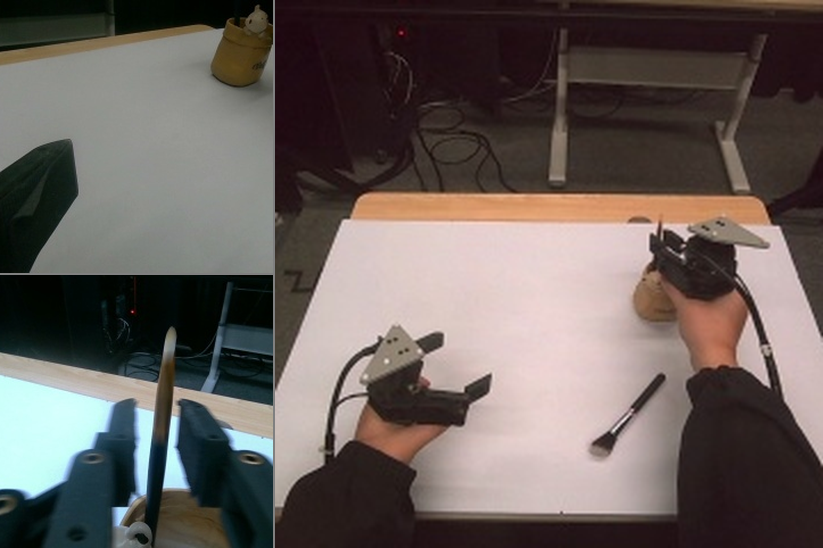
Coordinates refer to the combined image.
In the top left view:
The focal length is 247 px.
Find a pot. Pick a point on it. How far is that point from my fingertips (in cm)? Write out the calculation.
Where the fingertips would meet: pixel (194, 150), depth ≈ 11.2 cm
Pot: pixel (242, 54), depth ≈ 33.1 cm
Ahead = object depth − fingertip depth = 33.1 − 11.2 = 21.9 cm
Right of the fingertips ≈ 8.6 cm
Down from the fingertips ≈ -11.8 cm
Total distance = √(ahead² + right² + down²) = √(21.9² + 8.6² + (-11.8)²) = 26.3 cm
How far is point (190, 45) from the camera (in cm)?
48.0
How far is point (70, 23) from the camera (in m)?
1.592
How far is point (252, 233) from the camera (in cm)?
18.3
